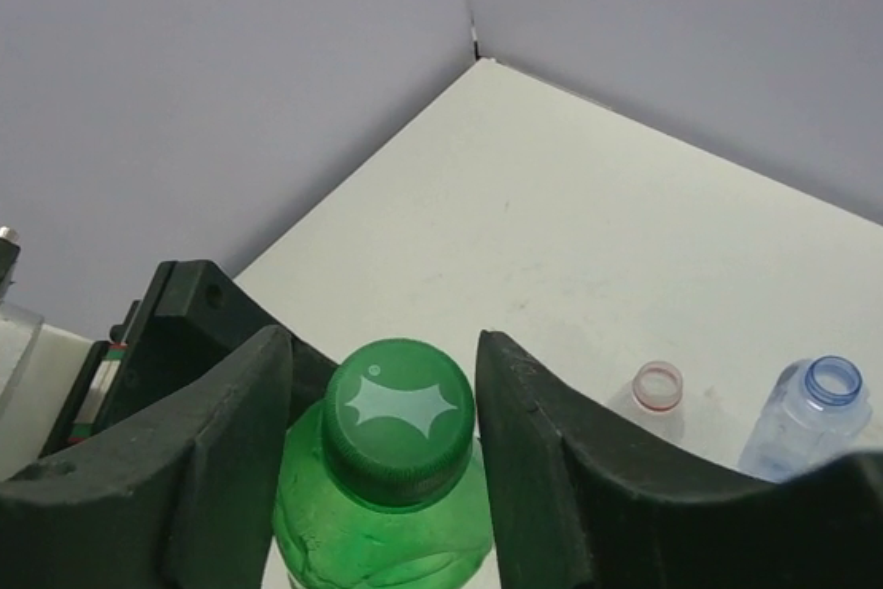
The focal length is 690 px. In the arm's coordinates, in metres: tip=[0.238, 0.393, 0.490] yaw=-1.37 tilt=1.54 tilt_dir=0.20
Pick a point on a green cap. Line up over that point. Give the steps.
Green cap: pixel (401, 416)
Where the gripper would land: below the image
Error right in the image ≈ 0.005 m
Error up in the image ≈ -0.020 m (as if seen from straight overhead; perspective puts the point's pixel above the landing spot)
Image right, in the arm's axes = (cos(yaw), sin(yaw)) = (cos(-1.37), sin(-1.37)) = (0.199, -0.980)
Image up, in the arm's axes = (-sin(yaw), cos(yaw)) = (0.980, 0.199)
Move = error right * image right + error up * image up = 0.005 * (0.199, -0.980) + (-0.020) * (0.980, 0.199) = (-0.019, -0.009) m
Target = tip + move = (0.238, 0.393) + (-0.019, -0.009) = (0.219, 0.384) m
Length of the move = sqrt((-0.019)^2 + (-0.009)^2) = 0.021 m
Lined up to begin with (within 0.02 m)? 0.021 >= 0.02, so no
